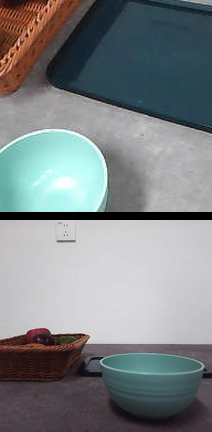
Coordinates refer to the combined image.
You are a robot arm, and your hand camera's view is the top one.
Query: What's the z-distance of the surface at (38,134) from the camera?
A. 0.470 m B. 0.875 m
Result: A
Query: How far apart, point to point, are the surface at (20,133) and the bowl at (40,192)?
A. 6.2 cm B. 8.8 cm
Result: B
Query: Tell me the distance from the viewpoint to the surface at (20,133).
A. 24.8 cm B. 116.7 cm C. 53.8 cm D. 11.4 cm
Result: C
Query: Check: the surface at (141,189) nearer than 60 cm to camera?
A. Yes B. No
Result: A
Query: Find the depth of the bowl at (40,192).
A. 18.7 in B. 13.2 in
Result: A
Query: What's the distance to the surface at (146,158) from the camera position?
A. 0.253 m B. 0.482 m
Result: B
